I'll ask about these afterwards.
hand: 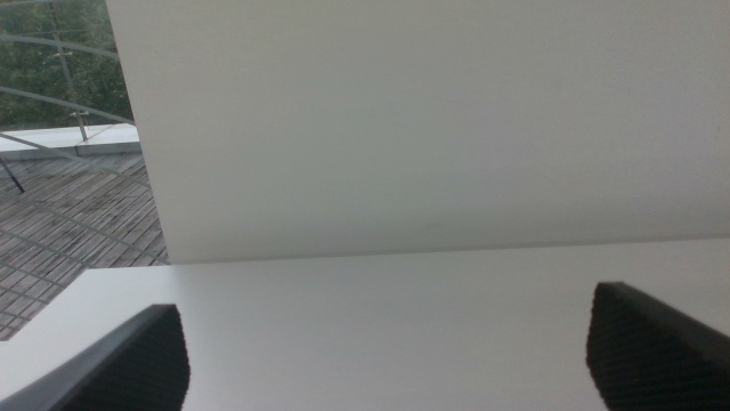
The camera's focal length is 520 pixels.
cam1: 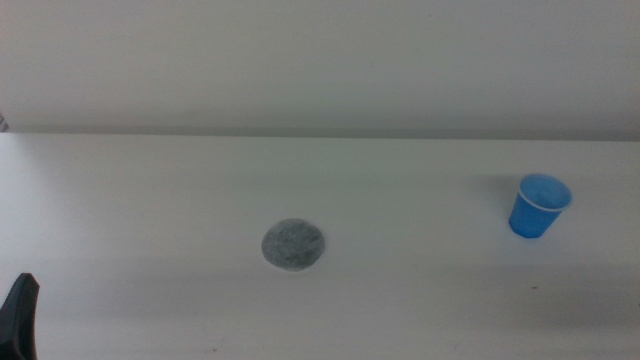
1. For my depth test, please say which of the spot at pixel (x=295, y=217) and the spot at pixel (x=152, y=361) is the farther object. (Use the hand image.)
spot at pixel (x=295, y=217)
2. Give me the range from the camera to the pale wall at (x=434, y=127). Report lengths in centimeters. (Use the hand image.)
59.2
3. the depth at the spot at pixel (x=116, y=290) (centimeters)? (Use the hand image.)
56.4
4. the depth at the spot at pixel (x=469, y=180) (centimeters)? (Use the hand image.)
61.8
